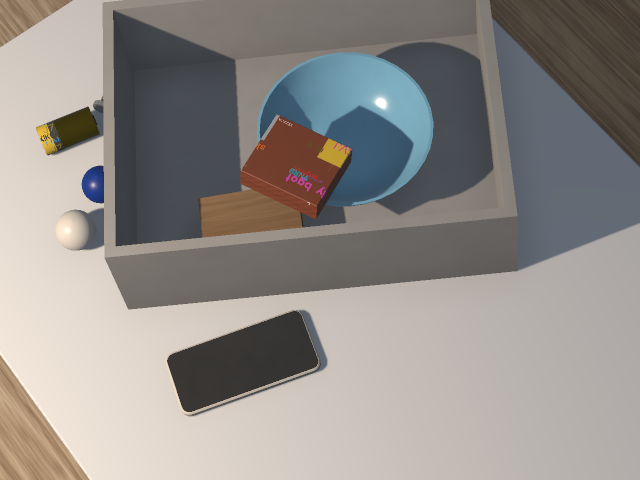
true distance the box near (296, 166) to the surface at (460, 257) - 0.6 feet
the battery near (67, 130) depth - 6.2 feet
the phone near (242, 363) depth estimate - 5.8 feet
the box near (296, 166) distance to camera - 5.7 feet
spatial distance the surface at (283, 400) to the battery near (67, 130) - 1.3 feet
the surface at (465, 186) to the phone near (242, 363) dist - 1.0 feet
